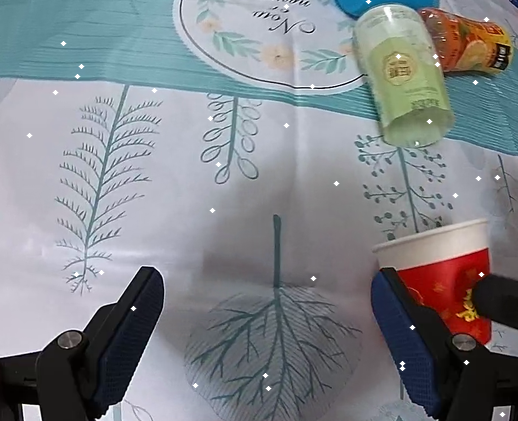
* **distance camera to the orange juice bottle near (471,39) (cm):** 24.1
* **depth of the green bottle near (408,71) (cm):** 20.1
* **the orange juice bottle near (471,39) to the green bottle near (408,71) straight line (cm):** 12.4
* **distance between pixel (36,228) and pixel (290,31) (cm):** 25.4
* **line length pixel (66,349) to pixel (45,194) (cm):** 14.5
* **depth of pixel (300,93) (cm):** 24.2
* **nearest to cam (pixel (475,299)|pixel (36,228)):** pixel (475,299)
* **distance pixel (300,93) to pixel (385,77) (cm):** 6.5
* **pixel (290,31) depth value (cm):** 26.7
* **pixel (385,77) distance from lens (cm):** 21.3
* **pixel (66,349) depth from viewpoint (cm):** 7.1
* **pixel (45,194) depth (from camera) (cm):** 18.0
